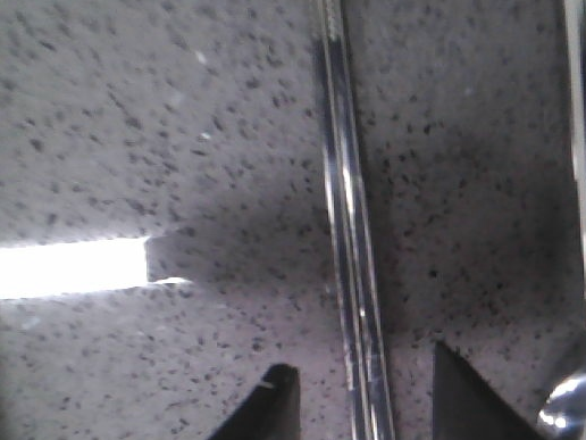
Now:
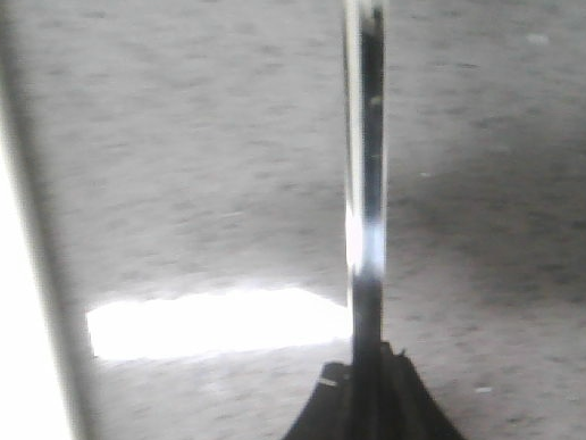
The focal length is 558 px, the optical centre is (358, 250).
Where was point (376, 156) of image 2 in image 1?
moved
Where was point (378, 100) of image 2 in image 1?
moved
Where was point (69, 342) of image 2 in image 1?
out of view
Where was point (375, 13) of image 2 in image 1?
moved
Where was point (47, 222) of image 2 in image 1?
out of view
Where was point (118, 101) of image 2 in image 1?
out of view
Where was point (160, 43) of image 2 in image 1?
out of view
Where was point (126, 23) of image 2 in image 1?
out of view
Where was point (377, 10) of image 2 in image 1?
moved
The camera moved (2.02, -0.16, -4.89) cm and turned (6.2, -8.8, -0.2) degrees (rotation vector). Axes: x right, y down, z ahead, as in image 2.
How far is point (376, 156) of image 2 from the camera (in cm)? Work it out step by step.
In image 1: it moved, so can't triangulate
Depth by eye ≈ 10.2 cm
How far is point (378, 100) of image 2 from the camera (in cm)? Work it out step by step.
In image 1: it moved, so can't triangulate
Depth by eye ≈ 9.5 cm
